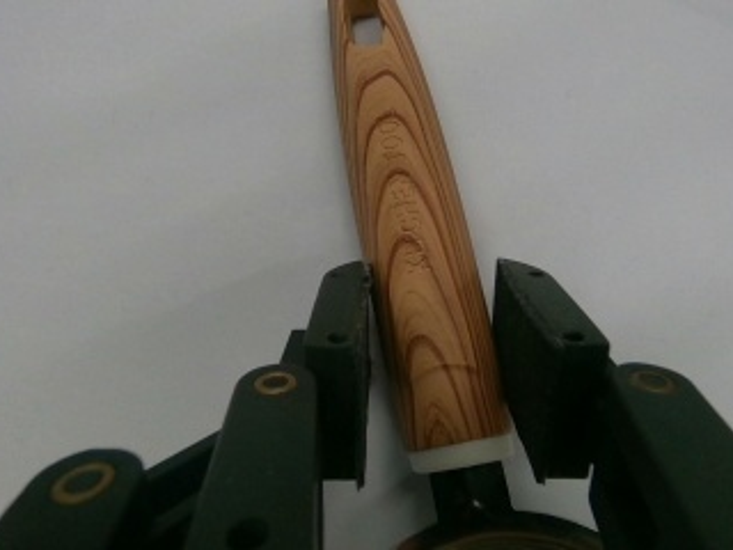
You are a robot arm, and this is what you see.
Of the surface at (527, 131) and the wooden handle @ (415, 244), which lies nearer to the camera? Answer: wooden handle @ (415, 244)
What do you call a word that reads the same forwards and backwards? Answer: A palindrome
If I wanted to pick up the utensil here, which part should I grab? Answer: The wood-patterned handle
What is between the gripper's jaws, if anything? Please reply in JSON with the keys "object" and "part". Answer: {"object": "kitchen utensil or pan", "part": "wood-patterned handle"}
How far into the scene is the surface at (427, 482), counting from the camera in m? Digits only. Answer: 0.103
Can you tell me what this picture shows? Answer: A dark robotic gripper has its two jaws on either side of a wood-patterned handle with a hanging hole, lying on a plain whitish surface.
